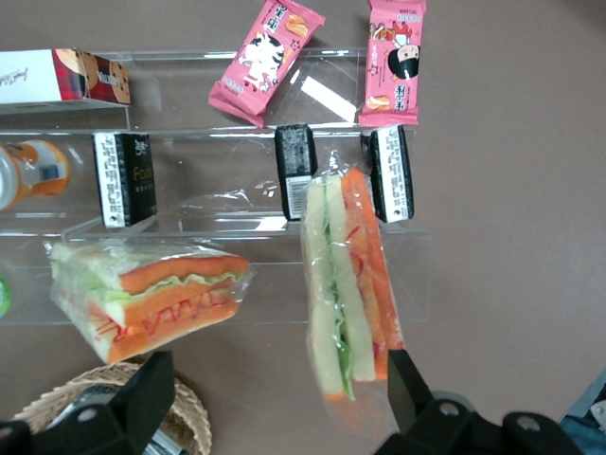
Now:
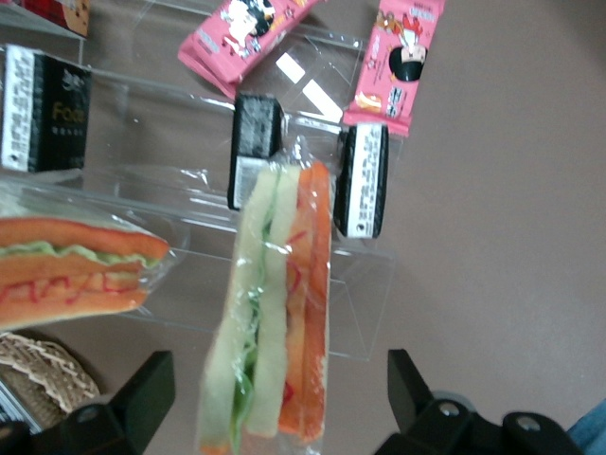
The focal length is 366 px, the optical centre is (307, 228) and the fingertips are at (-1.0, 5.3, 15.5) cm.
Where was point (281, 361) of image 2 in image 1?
[365, 327]
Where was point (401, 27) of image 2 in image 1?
[393, 33]
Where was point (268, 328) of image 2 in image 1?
[349, 305]
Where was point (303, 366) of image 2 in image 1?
[382, 327]
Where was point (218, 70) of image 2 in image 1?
[246, 106]
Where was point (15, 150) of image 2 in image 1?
[113, 212]
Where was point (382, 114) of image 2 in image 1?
[391, 110]
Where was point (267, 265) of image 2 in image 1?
[336, 259]
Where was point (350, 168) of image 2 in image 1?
[378, 166]
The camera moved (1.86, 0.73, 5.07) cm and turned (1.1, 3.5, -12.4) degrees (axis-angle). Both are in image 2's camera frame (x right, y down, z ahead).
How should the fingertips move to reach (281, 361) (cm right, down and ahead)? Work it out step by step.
In image 1: (365, 327)
Lens distortion: small
Without the rotation = (365, 327) rotated by (-1.1, -3.5, 12.4) degrees = (319, 342)
Shift in x = 319 - 281 = 38 px
Pixels from centre = 319 - 307 = 12 px
Depth = (focal length * move right - pixels from centre * move ahead) / shift = (366 * 1.86 - 12 * 5.07) / 38 = (680.76 - 60.84) / 38 = 619.92 / 38 = 16.3 cm
Right of the camera = (x - centre x) * depth / focal length = (281 - 307) * 16.3 / 366 = -1.2 cm
Down from the camera = (y - centre y) * depth / focal length = (361 - 228) * 16.3 / 366 = 5.9 cm
Offset = (right, down, depth) - fingertips = (-1.2, 5.9, 16.3) - (-1.0, 5.3, 15.5) = (-0.2, 0.6, 0.8) cm
If I closed now, would that point be between the fingertips? maybe
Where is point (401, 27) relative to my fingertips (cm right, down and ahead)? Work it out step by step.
In image 1: (393, 33)
Lens distortion: small
Without the rotation = (393, 33) rotated by (-1.1, -3.5, 12.4) degrees = (407, 65)
Shift in y = 65 - 27 = 38 px
Pixels from centre = 65 - 228 = -163 px
Depth = (focal length * move down - pixels from centre * move ahead) / shift = (366 * 0.73 - (-163) * 5.07) / 38 = (267.18 - (-826.41)) / 38 = 1093.59 / 38 = 28.8 cm
Right of the camera ~ 7.5 cm
Down from the camera ~ -16.0 cm
Offset = (right, down, depth) - fingertips = (7.5, -16.0, 28.8) - (-1.0, 5.3, 15.5) = (8.5, -21.3, 13.3) cm
If I closed now, would that point be between the fingertips? no
